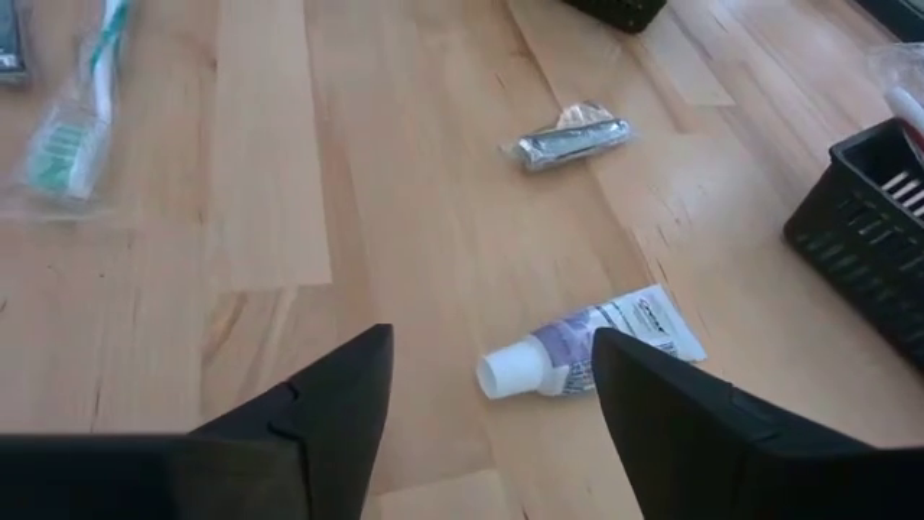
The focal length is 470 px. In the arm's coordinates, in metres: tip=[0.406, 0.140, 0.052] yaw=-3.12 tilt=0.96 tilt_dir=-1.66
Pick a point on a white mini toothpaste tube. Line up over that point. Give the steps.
White mini toothpaste tube: pixel (540, 366)
Spot straight below the gripper: (458, 420)
Error right in the picture ≈ 0.026 m
Error up in the picture ≈ 0.014 m
Picture right, in the arm's axes = (cos(yaw), sin(yaw)) = (cos(-3.12), sin(-3.12)) = (-1.000, -0.022)
Picture up, in the arm's axes = (-sin(yaw), cos(yaw)) = (0.022, -1.000)
Move = error right × picture right + error up × picture up = 0.026 × (-1.000, -0.022) + 0.014 × (0.022, -1.000) = (-0.026, -0.015) m
Goal = tip + move = (0.406, 0.140) + (-0.026, -0.015) = (0.380, 0.125) m
Distance to move = √((-0.026)² + (-0.015)²) = 0.030 m
Lined up before the move (within 0.02 m)? 0.030 ≥ 0.02, so no
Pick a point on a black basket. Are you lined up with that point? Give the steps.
Black basket: pixel (855, 230)
Spot straight below the gripper: (458, 420)
Error right in the picture ≈ 0.178 m
Error up in the picture ≈ 0.083 m
Picture right, in the arm's axes = (cos(yaw), sin(yaw)) = (cos(-3.12), sin(-3.12)) = (-1.000, -0.022)
Picture up, in the arm's axes = (-sin(yaw), cos(yaw)) = (0.022, -1.000)
Move = error right × picture right + error up × picture up = 0.178 × (-1.000, -0.022) + 0.083 × (0.022, -1.000) = (-0.176, -0.087) m
Goal = tip + move = (0.406, 0.140) + (-0.176, -0.087) = (0.230, 0.053) m
Distance to move = √((-0.176)² + (-0.087)²) = 0.196 m
Lined up (within 0.02 m)? 0.196 ≥ 0.02, so no
